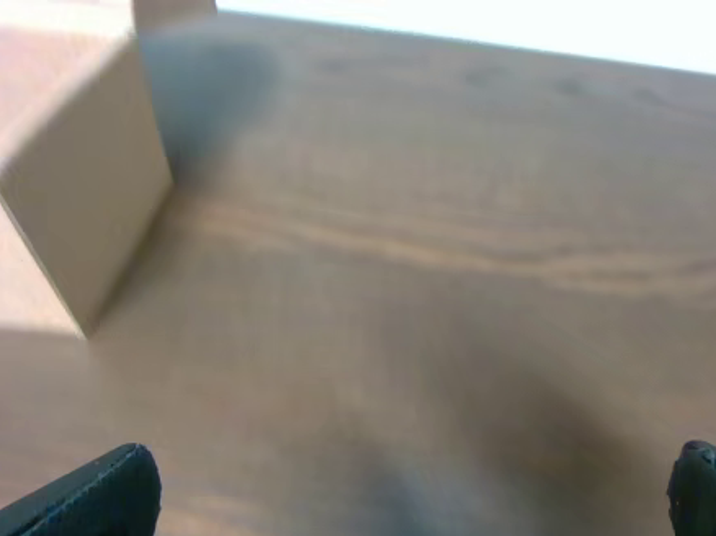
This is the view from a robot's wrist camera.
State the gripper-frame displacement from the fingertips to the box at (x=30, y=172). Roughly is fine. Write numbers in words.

fifteen centimetres left, three centimetres up, fourteen centimetres forward

